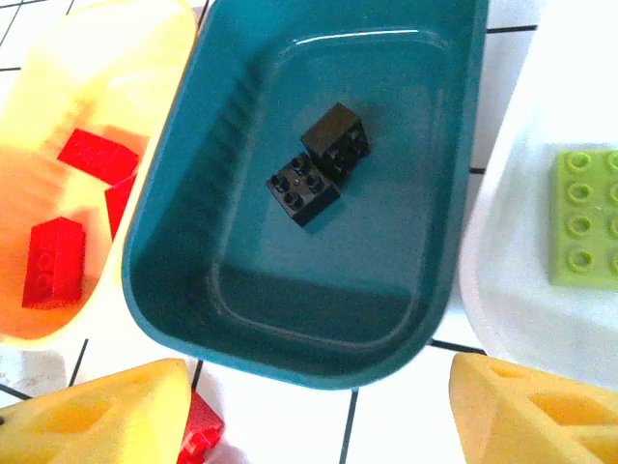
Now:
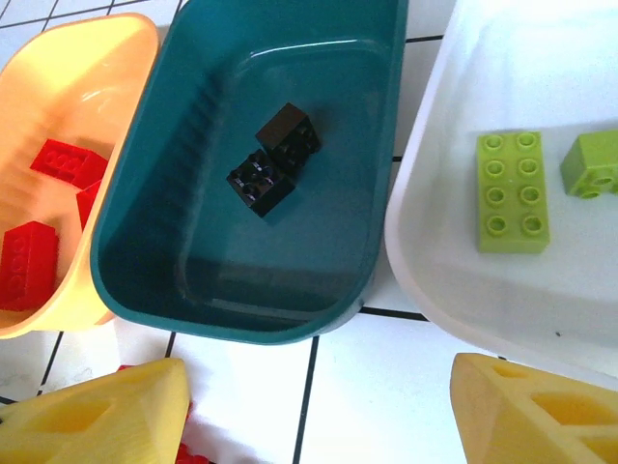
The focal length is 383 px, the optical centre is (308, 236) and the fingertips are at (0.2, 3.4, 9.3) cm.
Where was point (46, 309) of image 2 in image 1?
[78, 320]
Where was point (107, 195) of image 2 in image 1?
[140, 202]
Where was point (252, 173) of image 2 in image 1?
[295, 180]
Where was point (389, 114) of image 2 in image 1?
[466, 126]
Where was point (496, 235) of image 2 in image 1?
[579, 271]
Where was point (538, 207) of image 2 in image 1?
out of view
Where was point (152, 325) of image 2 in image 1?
[182, 350]
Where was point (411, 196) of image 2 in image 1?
[489, 221]
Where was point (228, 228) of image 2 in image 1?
[266, 236]
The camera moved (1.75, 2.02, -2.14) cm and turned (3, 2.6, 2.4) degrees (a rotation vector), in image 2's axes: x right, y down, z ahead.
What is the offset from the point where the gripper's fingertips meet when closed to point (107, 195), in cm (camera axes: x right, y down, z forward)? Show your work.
Same point in image 1: (140, 202)
Lens distortion: small
Corrected for the turn = (140, 202) rotated by (-3, -2.6, -2.4) degrees = (118, 229)
Shift in y = 229 - 195 = 34 px
Pixels from centre = 229 - 236 = -7 px
Depth = (focal length × move down - pixels from centre × move ahead) / shift = (383 × 2.02 - (-7) × (-2.14)) / 34 = (773.66 - 14.98) / 34 = 758.68 / 34 = 22.3 cm
Right of the camera = (x - centre x) × depth / focal length = (107 - 308) × 22.3 / 383 = -11.7 cm
Down from the camera = (y - centre y) × depth / focal length = (195 - 236) × 22.3 / 383 = -2.4 cm
Offset = (right, down, depth) - fingertips = (-11.7, -2.4, 22.3) - (0.2, 3.4, 9.3) = (-11.9, -5.8, 13.0) cm
Between the fingers? no
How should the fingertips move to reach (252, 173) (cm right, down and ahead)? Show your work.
Same point in image 1: (295, 180)
Lens distortion: small
Corrected for the turn = (295, 180) rotated by (-3, -2.6, -2.4) degrees = (276, 201)
Shift in y = 201 - 173 = 28 px
Pixels from centre = 201 - 236 = -35 px
Depth = (focal length × move down - pixels from centre × move ahead) / shift = (383 × 2.02 - (-35) × (-2.14)) / 28 = (773.66 - 74.9) / 28 = 698.76 / 28 = 25.0 cm
Right of the camera = (x - centre x) × depth / focal length = (252 - 308) × 25.0 / 383 = -3.7 cm
Down from the camera = (y - centre y) × depth / focal length = (173 - 236) × 25.0 / 383 = -4.1 cm
Offset = (right, down, depth) - fingertips = (-3.7, -4.1, 25.0) - (0.2, 3.4, 9.3) = (-3.9, -7.5, 15.7) cm
Between the fingers? no
